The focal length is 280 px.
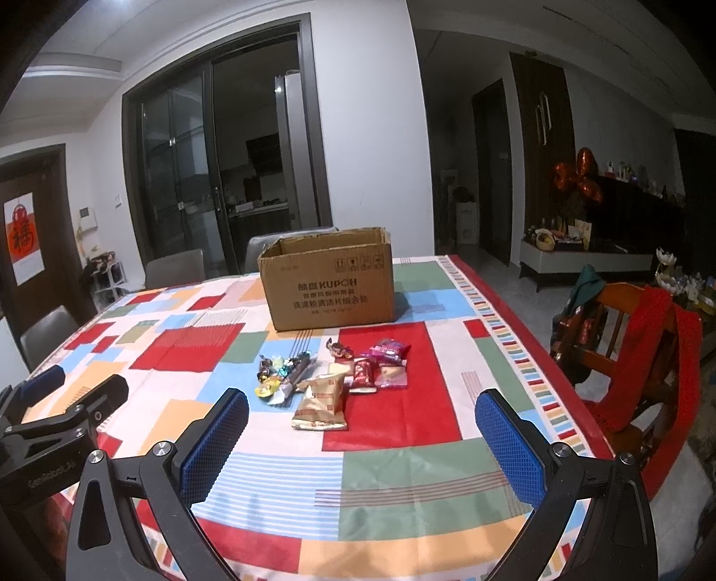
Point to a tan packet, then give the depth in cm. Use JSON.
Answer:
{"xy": [321, 402], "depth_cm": 30.8}

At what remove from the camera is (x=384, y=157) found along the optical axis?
4.518 feet

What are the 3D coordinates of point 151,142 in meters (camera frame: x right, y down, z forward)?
(-1.585, -1.248, 1.335)

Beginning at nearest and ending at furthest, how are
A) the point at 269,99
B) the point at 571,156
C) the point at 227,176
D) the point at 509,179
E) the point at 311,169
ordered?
the point at 311,169 < the point at 571,156 < the point at 509,179 < the point at 269,99 < the point at 227,176

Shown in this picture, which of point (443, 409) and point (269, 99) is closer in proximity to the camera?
point (443, 409)

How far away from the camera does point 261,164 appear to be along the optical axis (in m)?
3.438

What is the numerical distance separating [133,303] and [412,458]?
1.136 meters

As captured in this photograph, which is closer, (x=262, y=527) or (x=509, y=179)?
(x=262, y=527)

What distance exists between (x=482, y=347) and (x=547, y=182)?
2.525m

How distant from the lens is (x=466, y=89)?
100.14 inches

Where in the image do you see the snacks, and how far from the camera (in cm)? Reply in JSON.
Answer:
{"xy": [333, 377], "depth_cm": 34.0}

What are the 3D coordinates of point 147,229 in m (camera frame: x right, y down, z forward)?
(-1.697, -0.622, 1.628)

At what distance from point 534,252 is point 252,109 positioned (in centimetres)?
382.9

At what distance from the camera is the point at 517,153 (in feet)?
6.690

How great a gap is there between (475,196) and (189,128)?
11.063 feet

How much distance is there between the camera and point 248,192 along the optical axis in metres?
3.668

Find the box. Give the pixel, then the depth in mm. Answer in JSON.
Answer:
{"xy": [329, 281], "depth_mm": 473}

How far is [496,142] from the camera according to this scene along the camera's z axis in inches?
95.40

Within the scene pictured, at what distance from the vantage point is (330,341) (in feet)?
1.478

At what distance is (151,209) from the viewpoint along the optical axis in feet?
5.179
